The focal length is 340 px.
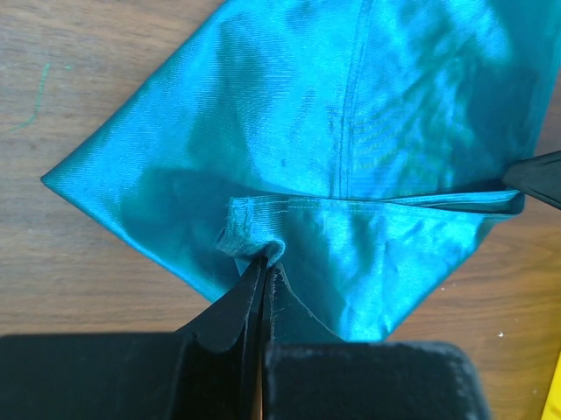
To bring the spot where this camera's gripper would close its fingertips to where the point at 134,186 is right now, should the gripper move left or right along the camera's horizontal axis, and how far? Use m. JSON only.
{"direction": "left", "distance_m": 0.066}

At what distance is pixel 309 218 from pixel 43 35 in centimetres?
15.9

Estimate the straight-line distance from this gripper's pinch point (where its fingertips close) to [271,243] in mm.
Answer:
42

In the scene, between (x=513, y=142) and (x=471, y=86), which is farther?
(x=513, y=142)

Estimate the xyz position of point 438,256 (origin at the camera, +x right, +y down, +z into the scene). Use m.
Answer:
(0.114, 0.033, 0.255)

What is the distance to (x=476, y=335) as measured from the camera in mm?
312

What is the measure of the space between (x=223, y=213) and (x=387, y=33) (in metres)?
0.139

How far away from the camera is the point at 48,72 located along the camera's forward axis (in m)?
0.152

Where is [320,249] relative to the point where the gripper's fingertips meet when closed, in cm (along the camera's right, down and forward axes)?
(3.0, -0.1, 7.2)

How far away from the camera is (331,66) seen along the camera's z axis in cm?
18.9

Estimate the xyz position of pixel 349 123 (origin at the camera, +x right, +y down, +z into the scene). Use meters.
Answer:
(0.038, -0.054, 0.205)

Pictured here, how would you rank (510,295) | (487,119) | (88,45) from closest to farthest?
(88,45)
(487,119)
(510,295)

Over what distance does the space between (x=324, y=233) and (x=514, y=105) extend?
17.1cm

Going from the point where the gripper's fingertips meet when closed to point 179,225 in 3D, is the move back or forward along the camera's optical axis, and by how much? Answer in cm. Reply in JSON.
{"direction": "forward", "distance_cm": 3.2}

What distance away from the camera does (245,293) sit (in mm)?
104

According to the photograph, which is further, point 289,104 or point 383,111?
point 383,111

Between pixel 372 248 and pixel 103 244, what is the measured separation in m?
0.166

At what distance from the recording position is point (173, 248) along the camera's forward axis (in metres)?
0.181

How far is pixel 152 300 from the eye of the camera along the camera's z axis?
200mm

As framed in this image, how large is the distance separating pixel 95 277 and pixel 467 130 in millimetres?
255

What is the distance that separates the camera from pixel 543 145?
269mm

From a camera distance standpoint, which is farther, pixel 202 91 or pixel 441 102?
pixel 441 102

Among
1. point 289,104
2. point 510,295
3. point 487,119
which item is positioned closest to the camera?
point 289,104

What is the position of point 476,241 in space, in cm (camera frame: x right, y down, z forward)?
(14.6, 2.2, 26.1)

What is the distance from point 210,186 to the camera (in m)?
0.181

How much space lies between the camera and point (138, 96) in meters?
0.159

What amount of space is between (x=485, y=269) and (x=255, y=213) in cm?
21.6
